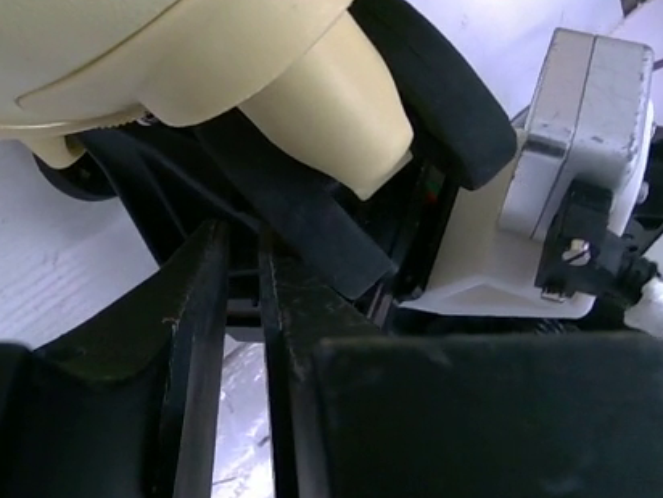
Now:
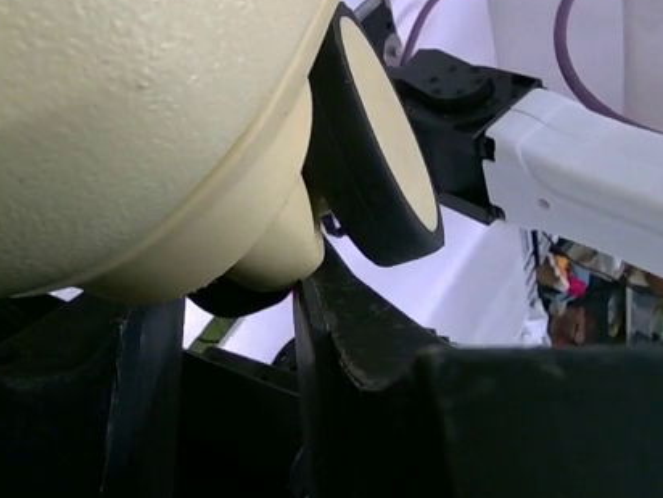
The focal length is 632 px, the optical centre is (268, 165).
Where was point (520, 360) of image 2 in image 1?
on the gripper
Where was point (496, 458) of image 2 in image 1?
on the gripper
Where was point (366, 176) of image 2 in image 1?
moved
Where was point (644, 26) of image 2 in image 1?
out of view
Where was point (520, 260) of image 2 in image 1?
out of view
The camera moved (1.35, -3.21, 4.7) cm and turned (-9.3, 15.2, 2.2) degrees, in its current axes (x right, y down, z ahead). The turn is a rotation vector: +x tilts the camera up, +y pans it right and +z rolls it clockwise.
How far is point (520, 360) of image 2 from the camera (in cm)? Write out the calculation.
Match in image 1: it moves with the camera, so can't triangulate
Depth ≈ 3.4 cm
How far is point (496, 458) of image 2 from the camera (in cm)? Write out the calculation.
Match in image 1: it moves with the camera, so can't triangulate
Depth ≈ 3.0 cm
